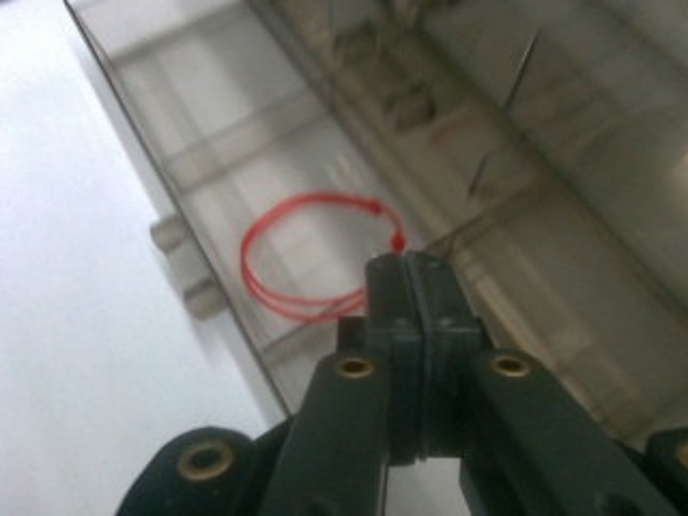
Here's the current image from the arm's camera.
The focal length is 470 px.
Q: What depth would a depth sensor at the camera report for pixel column 190, row 50? Tell me briefly.
A: I'd say 19.9 centimeters.
Q: distance camera pixel column 502, row 72
Tell me briefly.
A: Its depth is about 9.2 centimeters.
Q: Distance of pixel column 289, row 142 from the lens? Tell me briefly.
A: About 17.8 centimeters.
